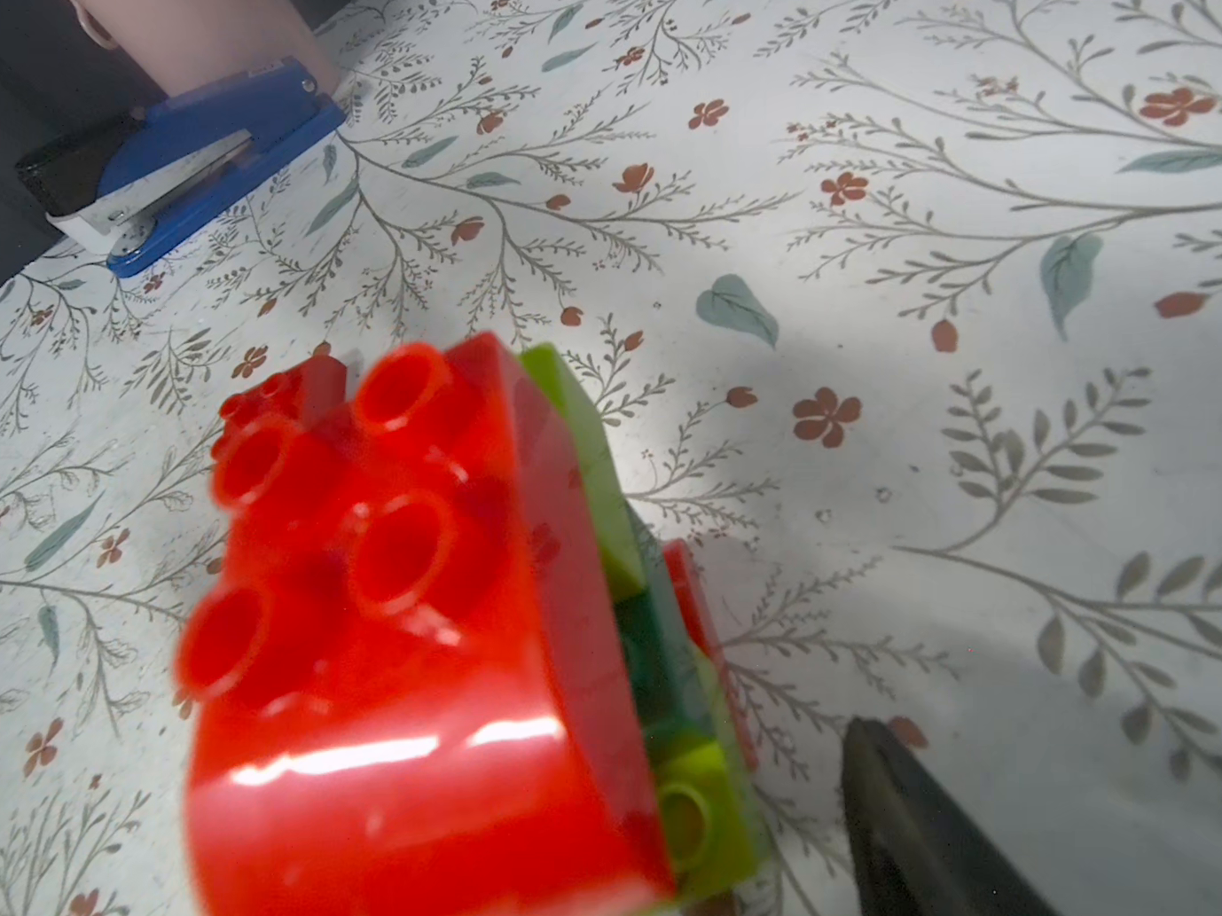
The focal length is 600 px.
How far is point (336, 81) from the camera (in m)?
0.383
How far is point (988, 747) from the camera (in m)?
0.110
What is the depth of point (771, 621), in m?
0.133
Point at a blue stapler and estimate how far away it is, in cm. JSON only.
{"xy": [135, 178], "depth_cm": 31.4}
